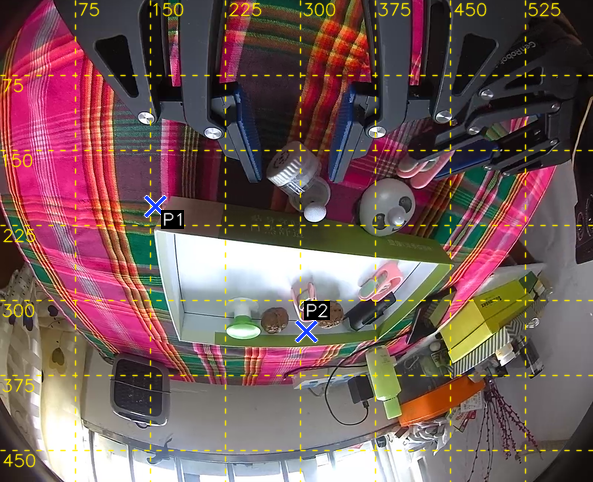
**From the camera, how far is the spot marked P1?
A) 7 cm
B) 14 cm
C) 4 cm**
B) 14 cm

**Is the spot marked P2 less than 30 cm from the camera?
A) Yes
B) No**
A) Yes

